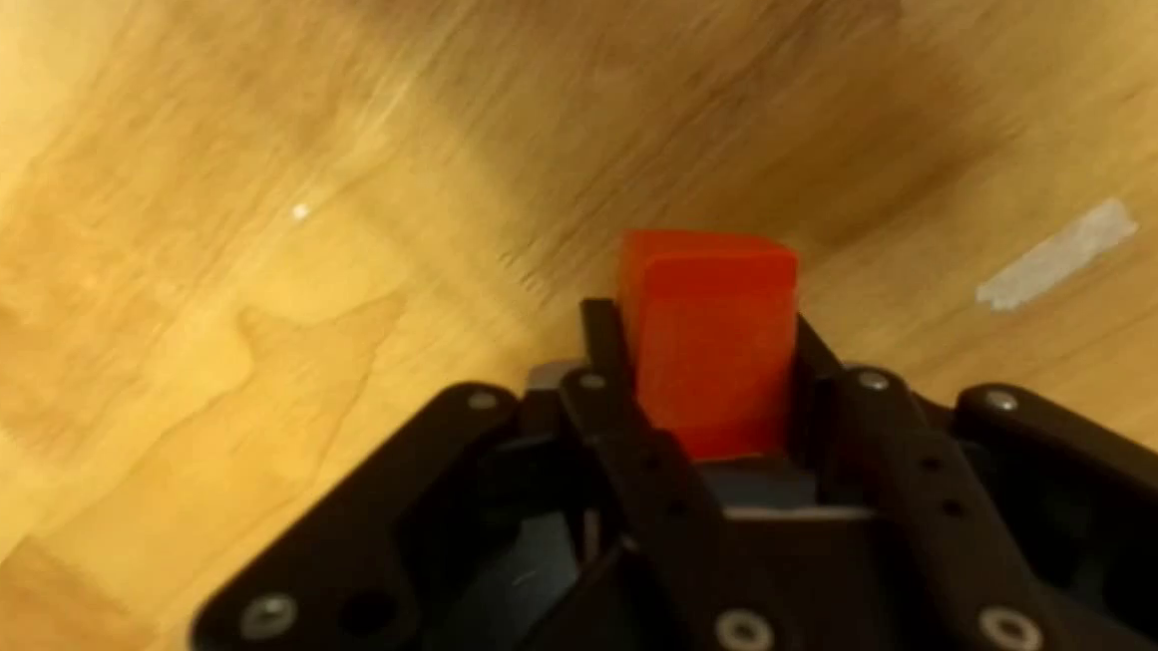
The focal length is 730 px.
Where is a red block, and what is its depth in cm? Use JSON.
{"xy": [719, 352], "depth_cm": 14.1}
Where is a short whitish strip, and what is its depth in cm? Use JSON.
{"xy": [1057, 254], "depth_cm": 20.0}
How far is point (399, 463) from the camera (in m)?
0.10
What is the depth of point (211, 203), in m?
0.24
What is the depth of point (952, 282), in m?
0.21
